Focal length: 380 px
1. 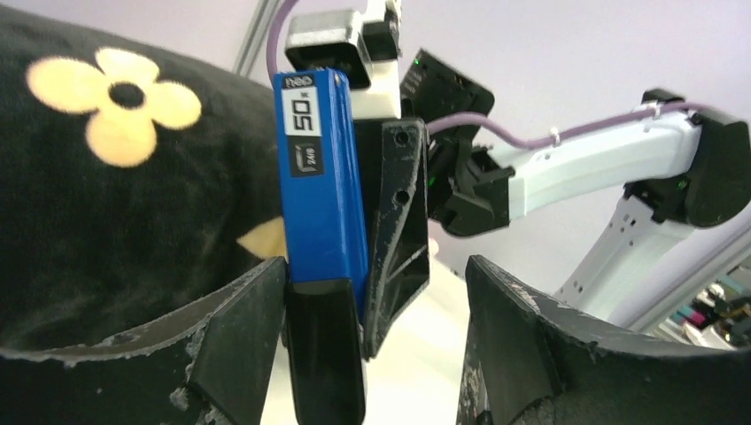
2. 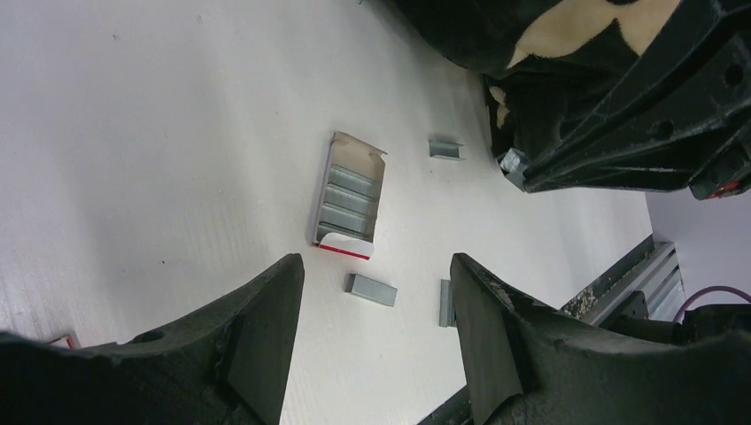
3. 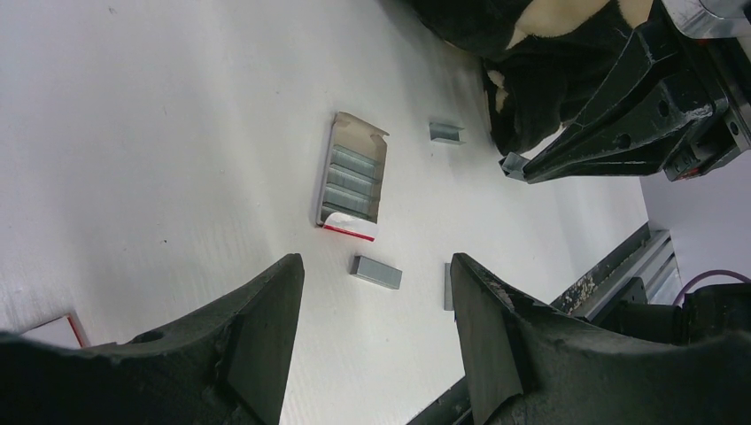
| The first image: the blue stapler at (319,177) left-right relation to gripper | left |
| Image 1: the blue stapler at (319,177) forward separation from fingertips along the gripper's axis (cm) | 2 |
